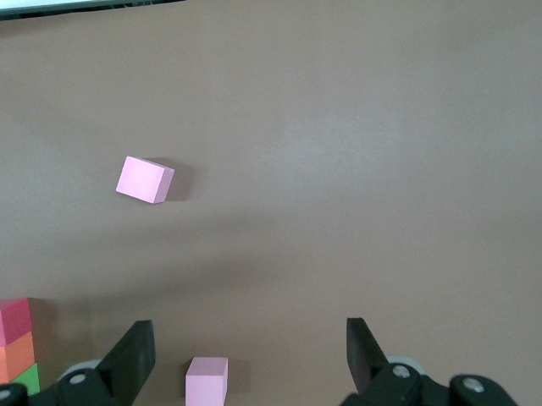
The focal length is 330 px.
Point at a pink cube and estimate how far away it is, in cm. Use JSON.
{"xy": [146, 179], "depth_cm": 51.3}
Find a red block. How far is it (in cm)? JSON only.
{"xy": [15, 321], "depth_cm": 55.4}
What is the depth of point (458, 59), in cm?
56.0
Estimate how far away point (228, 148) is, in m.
0.57
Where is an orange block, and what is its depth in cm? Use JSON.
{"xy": [18, 354], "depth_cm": 55.2}
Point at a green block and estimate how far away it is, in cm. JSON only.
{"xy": [27, 376], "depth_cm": 57.0}
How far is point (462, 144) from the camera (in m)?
0.57
